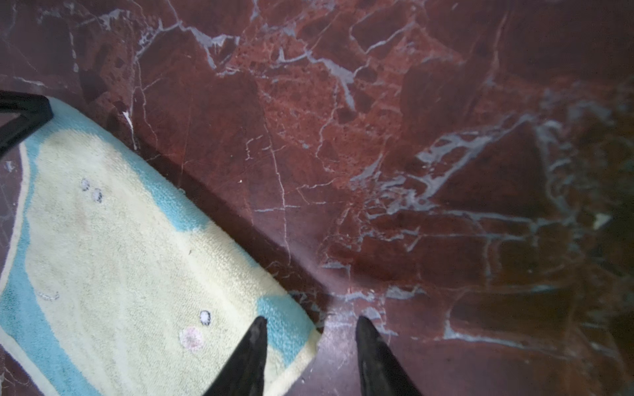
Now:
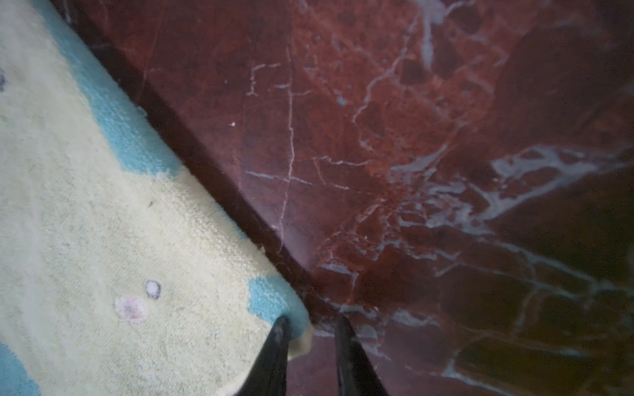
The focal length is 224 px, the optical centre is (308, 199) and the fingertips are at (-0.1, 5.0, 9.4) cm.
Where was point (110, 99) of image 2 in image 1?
[163, 188]
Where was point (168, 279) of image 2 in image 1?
[214, 306]
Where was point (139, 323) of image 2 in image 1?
[198, 350]
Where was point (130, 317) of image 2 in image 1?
[191, 346]
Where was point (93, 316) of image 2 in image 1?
[165, 352]
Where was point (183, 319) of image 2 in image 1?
[228, 339]
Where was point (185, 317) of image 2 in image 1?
[229, 338]
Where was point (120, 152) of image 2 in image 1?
[173, 220]
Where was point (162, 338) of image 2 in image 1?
[216, 359]
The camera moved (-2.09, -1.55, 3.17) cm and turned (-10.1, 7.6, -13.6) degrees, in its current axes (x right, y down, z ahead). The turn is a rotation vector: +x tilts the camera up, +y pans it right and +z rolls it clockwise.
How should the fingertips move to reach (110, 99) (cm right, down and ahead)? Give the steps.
Match in image 1: (163, 188)
Lens distortion: small, but non-square pixels can throw off triangulation
Depth ≈ 9.0 cm
Right of the camera ≈ -8.0 cm
Down from the camera ≈ -3.8 cm
From the fingertips = (right, down, depth) - fingertips = (-8.0, -3.8, 9.0) - (-0.1, 5.0, 9.4) = (-7.9, -8.8, -0.4) cm
Between the fingers? no
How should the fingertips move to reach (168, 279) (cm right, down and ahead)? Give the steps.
Match in image 1: (214, 306)
Lens distortion: small, but non-square pixels can throw off triangulation
Depth ≈ 10.5 cm
Right of the camera ≈ -6.6 cm
Down from the camera ≈ 3.5 cm
From the fingertips = (right, down, depth) - fingertips = (-6.6, 3.5, 10.5) - (-0.1, 5.0, 9.4) = (-6.5, -1.5, 1.1) cm
Between the fingers? no
